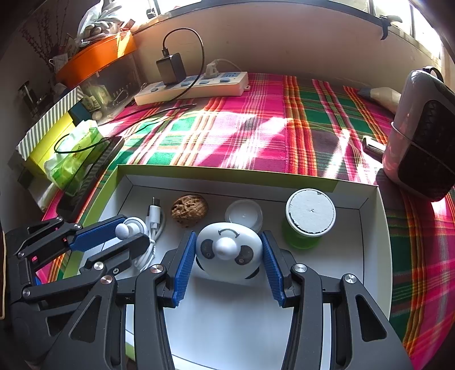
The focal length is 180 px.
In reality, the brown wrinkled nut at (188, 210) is 3 cm wide.
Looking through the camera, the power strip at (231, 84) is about 26 cm away.
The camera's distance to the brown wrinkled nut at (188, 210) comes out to 12 cm.
